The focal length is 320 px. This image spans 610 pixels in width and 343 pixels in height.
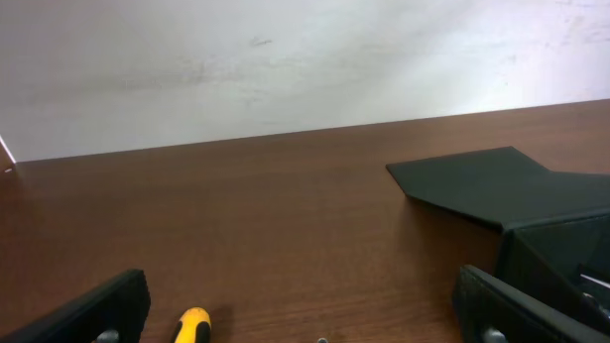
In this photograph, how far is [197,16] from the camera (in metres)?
0.527

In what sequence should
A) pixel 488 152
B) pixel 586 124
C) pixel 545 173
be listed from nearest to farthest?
pixel 545 173 → pixel 488 152 → pixel 586 124

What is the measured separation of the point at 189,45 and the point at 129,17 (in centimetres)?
10.1

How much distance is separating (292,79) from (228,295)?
0.408 meters

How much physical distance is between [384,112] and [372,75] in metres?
0.079

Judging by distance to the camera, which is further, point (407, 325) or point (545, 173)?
point (545, 173)

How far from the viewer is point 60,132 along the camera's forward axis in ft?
1.976

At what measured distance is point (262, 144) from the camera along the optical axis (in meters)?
0.600

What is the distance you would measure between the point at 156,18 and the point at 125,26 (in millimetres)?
54

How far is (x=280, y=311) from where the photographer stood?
0.284 metres

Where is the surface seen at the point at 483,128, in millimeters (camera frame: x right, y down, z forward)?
(323, -78, 581)

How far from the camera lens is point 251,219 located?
404 mm

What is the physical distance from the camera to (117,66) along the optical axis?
55.4 cm

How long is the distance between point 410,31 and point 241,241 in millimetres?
459

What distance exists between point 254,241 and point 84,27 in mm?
465

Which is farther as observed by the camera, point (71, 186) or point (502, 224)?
point (71, 186)

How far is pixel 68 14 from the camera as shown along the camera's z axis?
51.0cm

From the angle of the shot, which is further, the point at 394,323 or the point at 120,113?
the point at 120,113

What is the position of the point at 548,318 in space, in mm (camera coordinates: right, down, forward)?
(48, 29, 63)

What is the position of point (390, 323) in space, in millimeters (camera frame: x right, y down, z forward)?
(70, 126, 265)

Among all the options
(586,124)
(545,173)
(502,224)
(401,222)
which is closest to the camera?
(502,224)

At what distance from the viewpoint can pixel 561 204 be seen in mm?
276

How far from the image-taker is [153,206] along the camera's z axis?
44.8 centimetres
